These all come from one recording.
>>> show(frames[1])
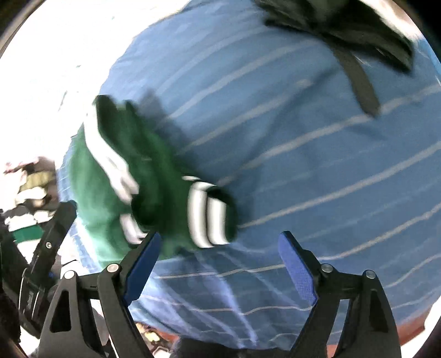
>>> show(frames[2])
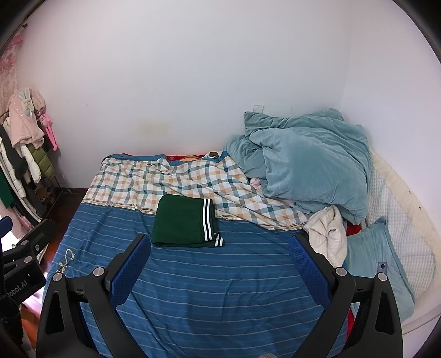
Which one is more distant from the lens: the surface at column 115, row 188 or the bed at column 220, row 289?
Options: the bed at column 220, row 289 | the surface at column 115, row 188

the surface at column 115, row 188

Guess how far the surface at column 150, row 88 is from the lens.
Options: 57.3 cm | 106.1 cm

106.1 cm

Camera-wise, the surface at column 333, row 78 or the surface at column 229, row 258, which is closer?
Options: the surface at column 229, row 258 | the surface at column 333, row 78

the surface at column 229, row 258

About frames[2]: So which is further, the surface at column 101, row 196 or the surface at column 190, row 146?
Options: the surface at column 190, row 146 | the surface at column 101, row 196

the surface at column 190, row 146

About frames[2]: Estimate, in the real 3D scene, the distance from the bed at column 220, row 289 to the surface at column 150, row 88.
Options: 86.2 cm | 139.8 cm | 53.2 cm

139.8 cm

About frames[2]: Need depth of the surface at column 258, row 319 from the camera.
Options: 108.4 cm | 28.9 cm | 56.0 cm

56.0 cm

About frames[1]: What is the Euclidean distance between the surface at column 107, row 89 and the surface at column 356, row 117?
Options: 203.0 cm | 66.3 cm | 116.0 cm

66.3 cm

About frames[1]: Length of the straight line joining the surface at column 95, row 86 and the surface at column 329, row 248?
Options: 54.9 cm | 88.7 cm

88.7 cm

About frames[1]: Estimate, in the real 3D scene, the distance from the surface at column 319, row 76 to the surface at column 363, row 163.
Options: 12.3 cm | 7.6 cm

12.3 cm

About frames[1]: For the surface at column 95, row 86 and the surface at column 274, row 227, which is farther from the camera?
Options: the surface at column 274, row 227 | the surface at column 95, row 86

the surface at column 95, row 86

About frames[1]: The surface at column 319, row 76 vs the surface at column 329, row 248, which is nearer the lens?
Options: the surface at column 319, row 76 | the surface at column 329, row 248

the surface at column 319, row 76

